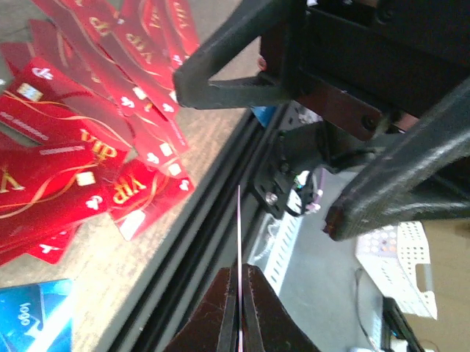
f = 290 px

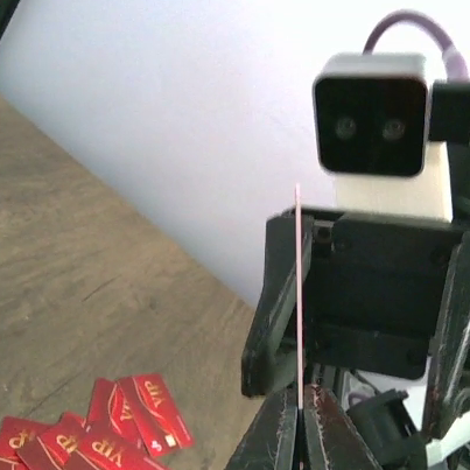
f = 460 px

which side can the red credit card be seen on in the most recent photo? Left.
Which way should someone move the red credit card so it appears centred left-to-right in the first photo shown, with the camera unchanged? Right.
